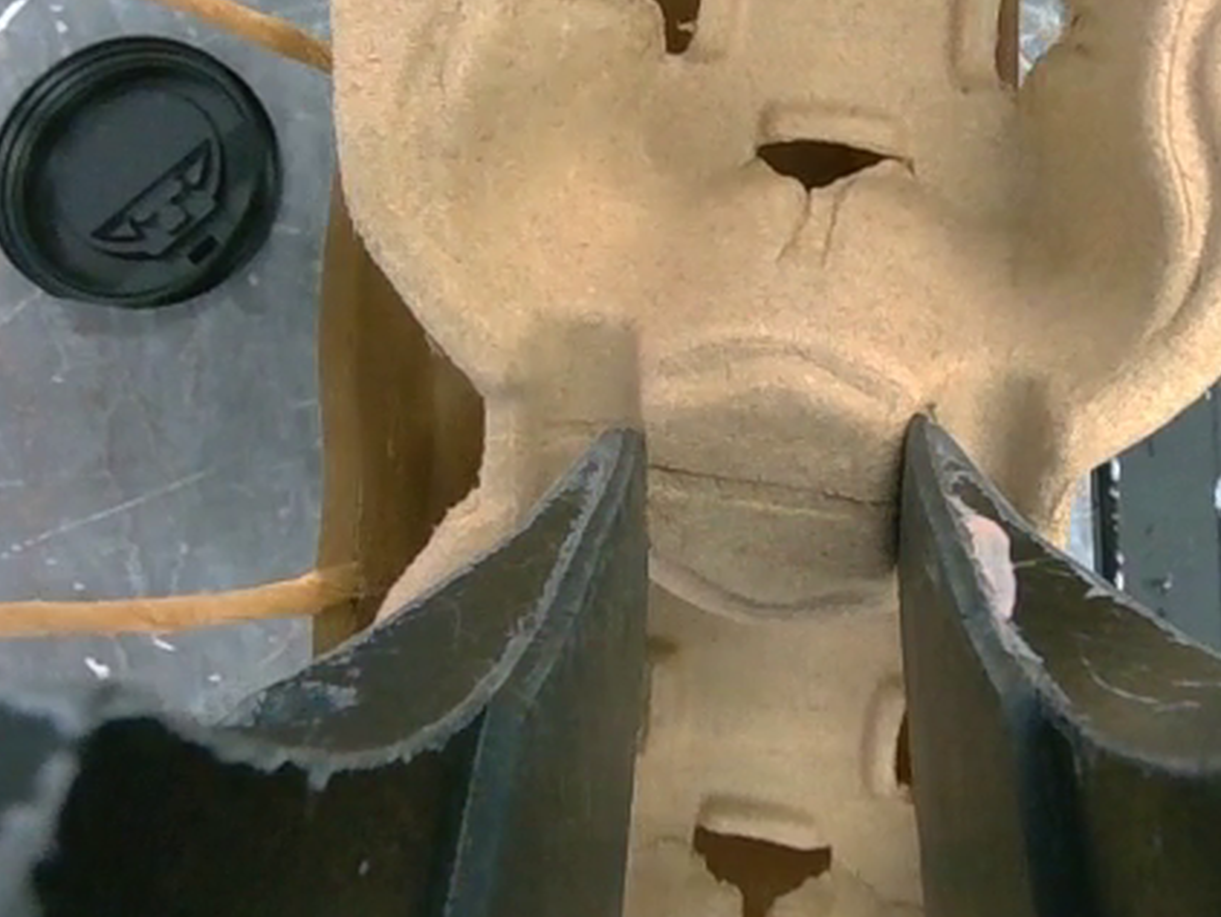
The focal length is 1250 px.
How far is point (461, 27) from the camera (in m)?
0.128
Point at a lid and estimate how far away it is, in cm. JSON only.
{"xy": [134, 172], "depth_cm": 42.3}
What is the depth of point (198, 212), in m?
0.418
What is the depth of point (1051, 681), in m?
0.076
